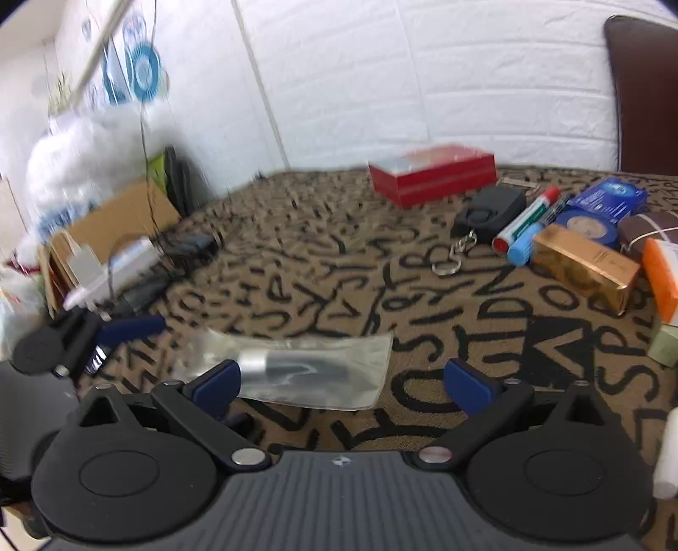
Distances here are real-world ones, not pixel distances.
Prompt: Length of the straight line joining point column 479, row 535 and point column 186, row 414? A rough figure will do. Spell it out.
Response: seven centimetres

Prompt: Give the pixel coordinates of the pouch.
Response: column 296, row 368

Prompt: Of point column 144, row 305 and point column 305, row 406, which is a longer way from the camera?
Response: point column 144, row 305

